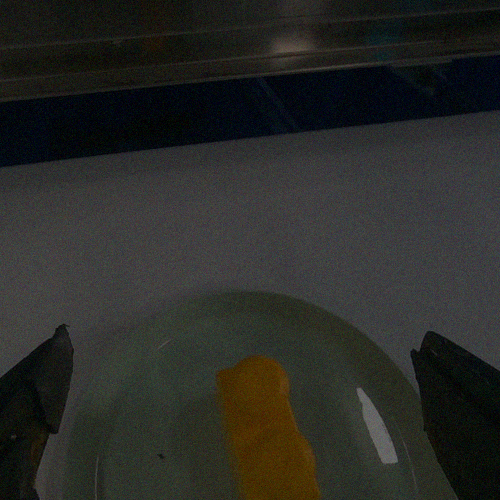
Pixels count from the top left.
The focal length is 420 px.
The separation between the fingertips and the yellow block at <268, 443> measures 85 millimetres.
